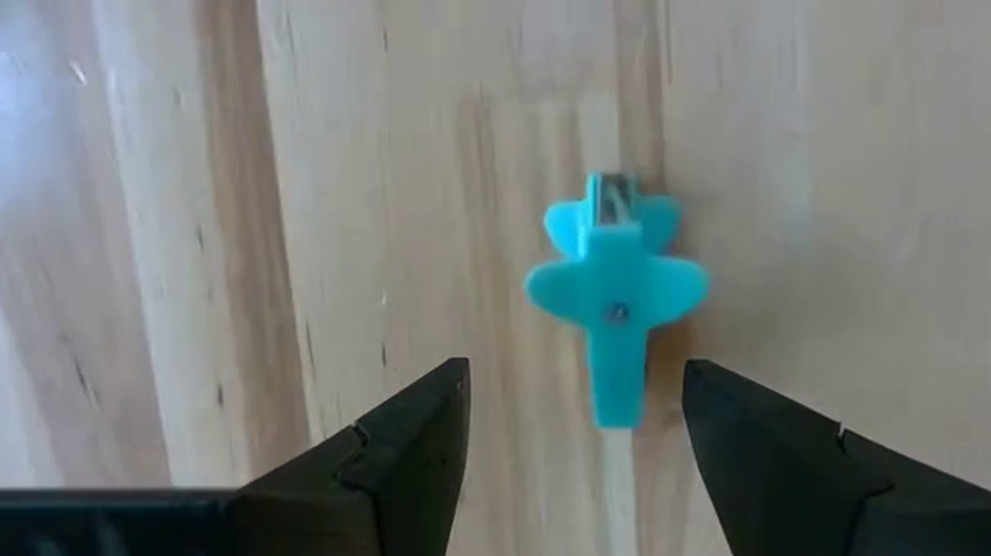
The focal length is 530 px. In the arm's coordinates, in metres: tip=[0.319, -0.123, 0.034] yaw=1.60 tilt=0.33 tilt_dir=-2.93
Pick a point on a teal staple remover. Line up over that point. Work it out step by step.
Teal staple remover: at (616, 304)
Going straight down, the gripper lands at: (574, 367)
Gap right in the picture ≈ 0.007 m
Gap up in the picture ≈ 0.018 m
Picture right, in the arm's axes = (cos(yaw), sin(yaw)) = (cos(1.60), sin(1.60)) = (-0.029, 1.000)
Picture up, in the arm's axes = (-sin(yaw), cos(yaw)) = (-1.000, -0.029)
Move = gap right × picture right + gap up × picture up = 0.007 × (-0.029, 1.000) + 0.018 × (-1.000, -0.029) = (-0.018, 0.006) m
Goal = tip + move = (0.319, -0.123) + (-0.018, 0.006) = (0.301, -0.117) m
Distance to move = √((-0.018)² + 0.006²) = 0.019 m
Lined up already (within 0.02 m)? 0.019 < 0.02, so yes
